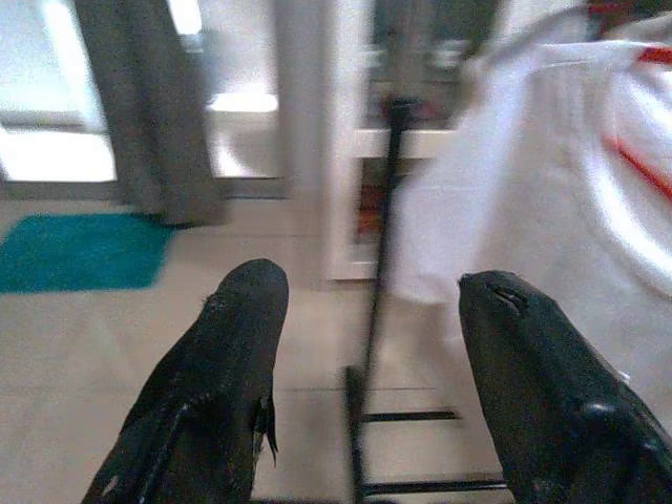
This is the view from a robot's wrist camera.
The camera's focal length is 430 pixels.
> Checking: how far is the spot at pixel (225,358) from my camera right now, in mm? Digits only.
64
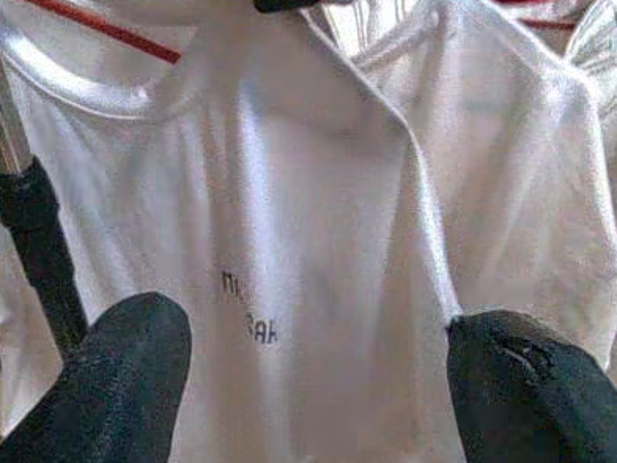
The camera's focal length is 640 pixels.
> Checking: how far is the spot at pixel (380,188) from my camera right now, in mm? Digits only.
338
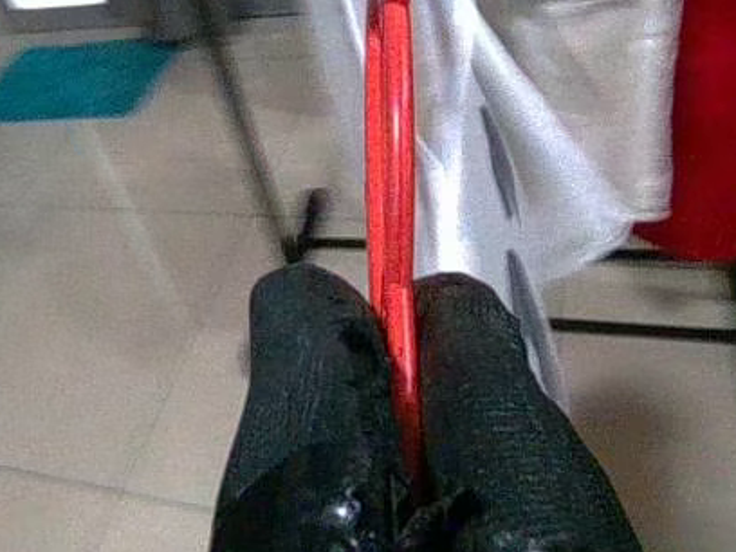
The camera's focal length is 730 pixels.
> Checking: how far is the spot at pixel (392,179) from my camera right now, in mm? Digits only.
79
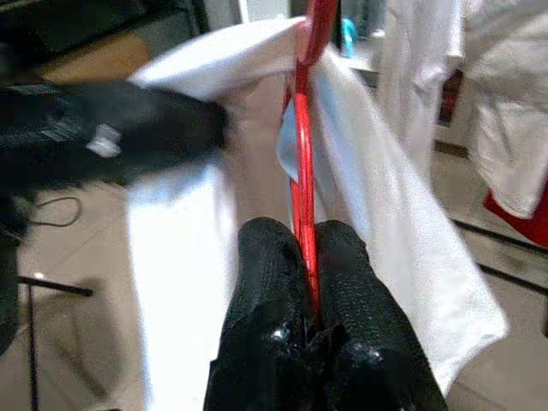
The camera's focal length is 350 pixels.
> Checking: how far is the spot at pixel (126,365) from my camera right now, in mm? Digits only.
883
